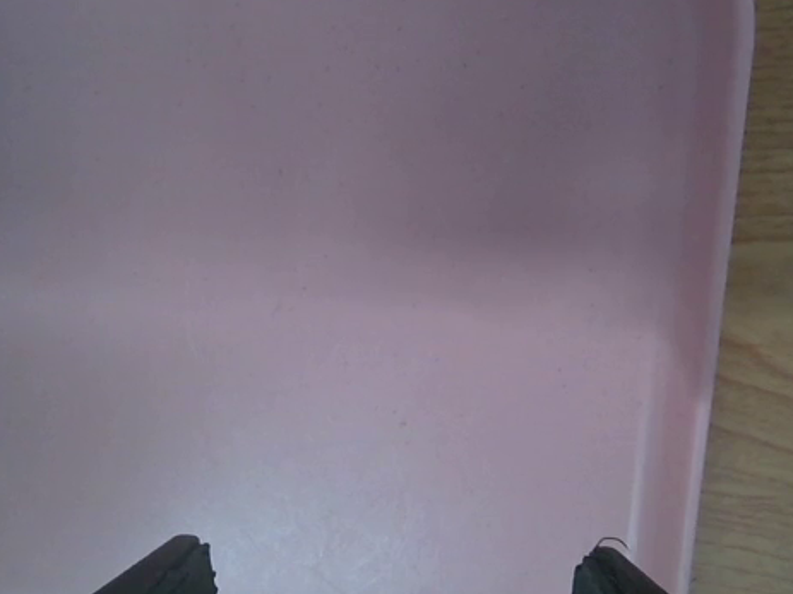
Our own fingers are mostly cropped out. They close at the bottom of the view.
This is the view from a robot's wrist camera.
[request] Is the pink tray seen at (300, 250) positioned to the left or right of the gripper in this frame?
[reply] left
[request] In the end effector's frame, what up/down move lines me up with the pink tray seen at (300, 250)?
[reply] 3.0 cm up.
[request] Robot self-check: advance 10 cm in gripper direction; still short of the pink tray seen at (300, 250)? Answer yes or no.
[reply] No.
